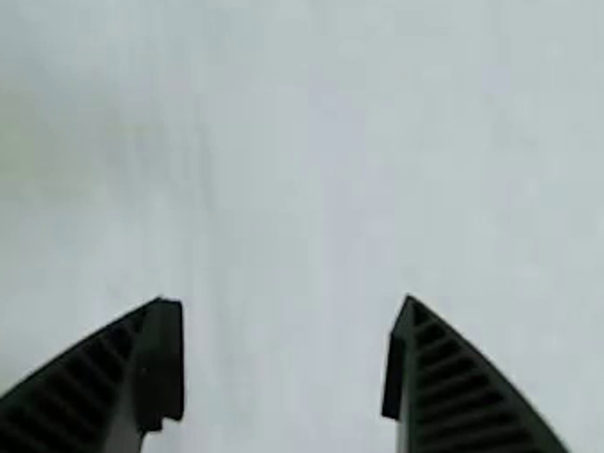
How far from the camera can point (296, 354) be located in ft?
0.645

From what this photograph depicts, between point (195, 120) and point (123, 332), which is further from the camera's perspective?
point (195, 120)

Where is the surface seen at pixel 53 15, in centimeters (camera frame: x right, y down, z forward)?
(-5.8, -4.9, 18.4)

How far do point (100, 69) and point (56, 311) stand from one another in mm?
59

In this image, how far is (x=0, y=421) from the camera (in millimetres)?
99

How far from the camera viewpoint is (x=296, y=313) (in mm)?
195

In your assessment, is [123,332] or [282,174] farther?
[282,174]

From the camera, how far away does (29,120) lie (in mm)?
187

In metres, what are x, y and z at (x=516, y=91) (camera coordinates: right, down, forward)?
(0.048, -0.030, 0.187)

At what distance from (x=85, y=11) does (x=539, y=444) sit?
13.8 cm

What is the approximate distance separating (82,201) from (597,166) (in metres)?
0.118

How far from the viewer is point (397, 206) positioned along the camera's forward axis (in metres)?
0.191

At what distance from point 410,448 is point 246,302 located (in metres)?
0.101

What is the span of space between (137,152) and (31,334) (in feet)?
0.173

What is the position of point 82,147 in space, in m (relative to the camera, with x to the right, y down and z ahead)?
(-0.052, -0.019, 0.188)

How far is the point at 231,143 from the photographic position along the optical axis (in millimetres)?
188

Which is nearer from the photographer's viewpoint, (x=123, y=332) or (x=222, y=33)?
(x=123, y=332)

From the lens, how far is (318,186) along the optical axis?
0.190 metres

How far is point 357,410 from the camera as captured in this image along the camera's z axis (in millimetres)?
199

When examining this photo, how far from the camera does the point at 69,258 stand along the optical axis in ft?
0.632
